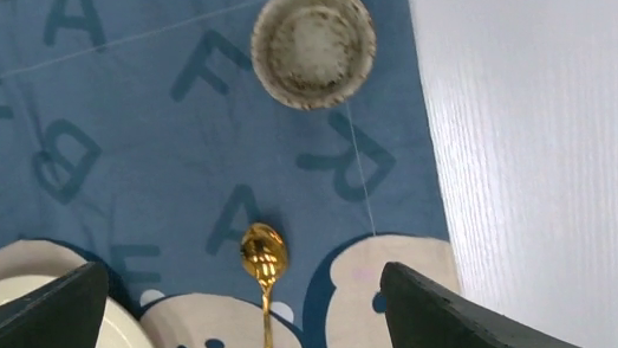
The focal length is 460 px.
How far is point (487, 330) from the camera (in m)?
0.091
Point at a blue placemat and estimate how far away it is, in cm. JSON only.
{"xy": [86, 113], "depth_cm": 34.3}
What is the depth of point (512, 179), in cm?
30.3
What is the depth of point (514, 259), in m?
0.315
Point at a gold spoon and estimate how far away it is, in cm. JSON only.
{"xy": [262, 246], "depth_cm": 32.4}
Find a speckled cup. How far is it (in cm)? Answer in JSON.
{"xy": [313, 37], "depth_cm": 30.0}
